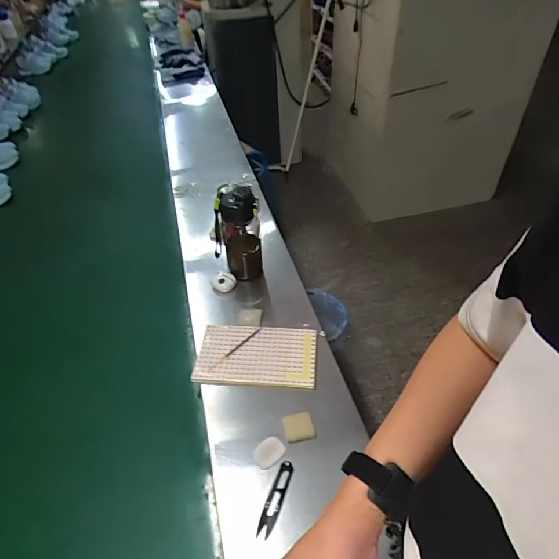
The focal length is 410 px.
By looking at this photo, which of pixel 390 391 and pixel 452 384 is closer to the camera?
pixel 452 384

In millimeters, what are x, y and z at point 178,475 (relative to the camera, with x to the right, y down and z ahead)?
(-162, 315, 658)

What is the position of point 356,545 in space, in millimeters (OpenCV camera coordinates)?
(58, 201, 310)

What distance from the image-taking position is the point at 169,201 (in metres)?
1.149

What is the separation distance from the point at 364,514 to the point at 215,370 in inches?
17.37

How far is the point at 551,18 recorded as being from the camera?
169.3 cm

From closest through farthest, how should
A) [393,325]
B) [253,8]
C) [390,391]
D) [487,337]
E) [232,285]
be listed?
[487,337], [232,285], [390,391], [393,325], [253,8]

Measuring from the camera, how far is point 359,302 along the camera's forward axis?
183.9 centimetres

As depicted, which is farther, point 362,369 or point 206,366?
point 362,369

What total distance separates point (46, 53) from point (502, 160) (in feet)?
8.163

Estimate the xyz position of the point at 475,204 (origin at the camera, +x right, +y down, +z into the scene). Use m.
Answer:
(1.117, -0.427, 2.336)

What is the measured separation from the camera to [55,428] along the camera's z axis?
75.9cm

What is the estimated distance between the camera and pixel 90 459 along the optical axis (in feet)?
2.441

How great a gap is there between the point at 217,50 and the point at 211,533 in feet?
7.396

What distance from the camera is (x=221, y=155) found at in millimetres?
1338

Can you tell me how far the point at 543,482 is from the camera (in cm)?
21.8

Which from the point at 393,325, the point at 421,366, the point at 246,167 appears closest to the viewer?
the point at 421,366

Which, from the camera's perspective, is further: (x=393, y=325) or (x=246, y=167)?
(x=393, y=325)

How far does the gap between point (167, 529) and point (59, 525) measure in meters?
0.223

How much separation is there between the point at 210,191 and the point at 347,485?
949mm

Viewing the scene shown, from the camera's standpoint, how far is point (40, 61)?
2.077 meters

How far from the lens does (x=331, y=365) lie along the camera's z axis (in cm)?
72.8

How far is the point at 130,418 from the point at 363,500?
57.5 centimetres
